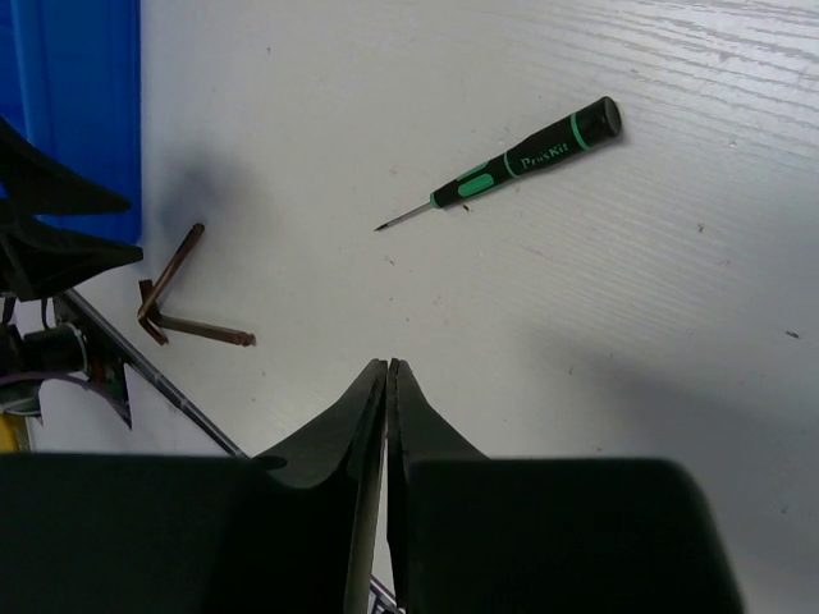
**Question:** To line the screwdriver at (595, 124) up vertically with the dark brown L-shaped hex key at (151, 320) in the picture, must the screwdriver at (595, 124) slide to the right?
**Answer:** no

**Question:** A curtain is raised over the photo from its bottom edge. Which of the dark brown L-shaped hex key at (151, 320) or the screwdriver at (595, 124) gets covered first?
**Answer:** the dark brown L-shaped hex key

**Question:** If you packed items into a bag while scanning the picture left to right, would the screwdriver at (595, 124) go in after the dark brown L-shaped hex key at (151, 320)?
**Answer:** yes

